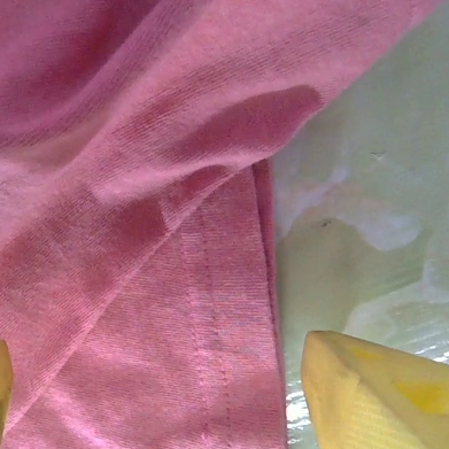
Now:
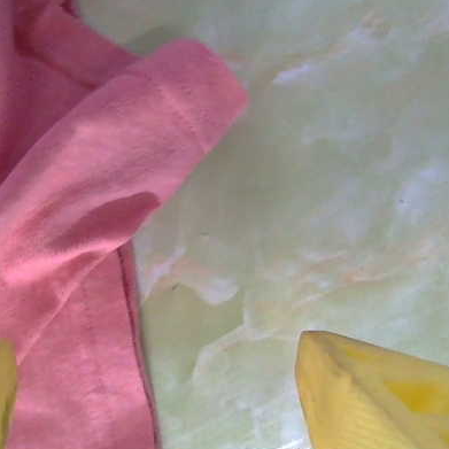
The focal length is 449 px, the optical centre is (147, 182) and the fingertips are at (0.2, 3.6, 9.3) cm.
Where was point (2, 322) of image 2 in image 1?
[89, 249]
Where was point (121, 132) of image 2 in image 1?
out of view
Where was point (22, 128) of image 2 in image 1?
out of view
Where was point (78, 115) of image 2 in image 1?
out of view
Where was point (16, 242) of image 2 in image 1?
[117, 146]
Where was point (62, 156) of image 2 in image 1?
[205, 16]
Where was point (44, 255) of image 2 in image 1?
[154, 166]
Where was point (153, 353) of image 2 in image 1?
[289, 305]
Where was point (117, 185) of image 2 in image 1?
[272, 71]
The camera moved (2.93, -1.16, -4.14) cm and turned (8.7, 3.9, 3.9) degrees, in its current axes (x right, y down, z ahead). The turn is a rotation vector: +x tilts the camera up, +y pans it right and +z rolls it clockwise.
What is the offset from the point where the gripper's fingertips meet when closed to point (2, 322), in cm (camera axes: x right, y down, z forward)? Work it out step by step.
In image 1: (89, 249)
Lens distortion: small
Without the rotation = (89, 249) rotated by (-8.7, -3.9, -3.9) degrees = (62, 327)
Shift in x = 62 - 2 = 60 px
Pixels from centre = 62 - 147 = -85 px
Depth = (focal length * move right - pixels from centre * move ahead) / shift = (449 * 2.93 - (-85) * (-4.14)) / 60 = (1315.57 - 351.9) / 60 = 963.67 / 60 = 16.1 cm
Right of the camera = (x - centre x) * depth / focal length = (2 - 147) * 16.1 / 449 = -5.2 cm
Down from the camera = (y - centre y) * depth / focal length = (322 - 182) * 16.1 / 449 = 5.0 cm
Offset = (right, down, depth) - fingertips = (-5.2, 5.0, 16.1) - (0.2, 3.6, 9.3) = (-5.4, 1.4, 6.8) cm
If I closed now, would that point be between the fingertips? no
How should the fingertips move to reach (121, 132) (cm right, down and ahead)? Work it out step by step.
In image 1: out of view, so can't triangulate
Estimated depth ≈ 13.3 cm
Right of the camera = (x - centre x) * depth / focal length = (121 - 147) * 13.3 / 449 = -0.8 cm
Down from the camera = (y - centre y) * depth / focal length = (132 - 182) * 13.3 / 449 = -1.5 cm
Offset = (right, down, depth) - fingertips = (-0.8, -1.5, 13.3) - (0.2, 3.6, 9.3) = (-1.0, -5.1, 4.0) cm
If I closed now, would that point be between the fingertips? no
